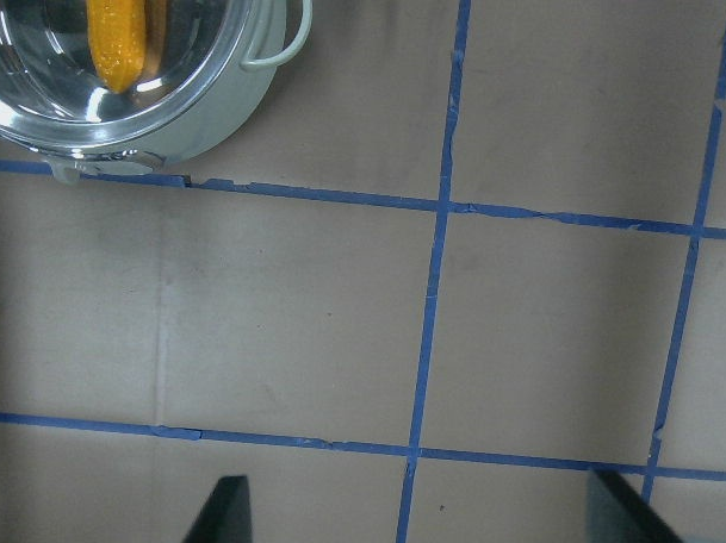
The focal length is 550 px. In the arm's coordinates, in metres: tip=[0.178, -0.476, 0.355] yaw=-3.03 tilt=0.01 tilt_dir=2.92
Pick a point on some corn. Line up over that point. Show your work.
Corn: pixel (115, 20)
Spot straight below the gripper: (383, 310)
Error right in the image ≈ -0.193 m
Error up in the image ≈ 0.229 m
Image right, in the arm's axes = (cos(yaw), sin(yaw)) = (cos(-3.03), sin(-3.03)) = (-0.994, -0.111)
Image up, in the arm's axes = (-sin(yaw), cos(yaw)) = (0.111, -0.994)
Move = error right × image right + error up × image up = -0.193 × (-0.994, -0.111) + 0.229 × (0.111, -0.994) = (0.217, -0.206) m
New position = tip + move = (0.178, -0.476) + (0.217, -0.206) = (0.395, -0.682) m
Length of the move = √(0.217² + (-0.206)²) = 0.299 m
Lined up already (within 0.02 m)? 0.299 ≥ 0.02, so no
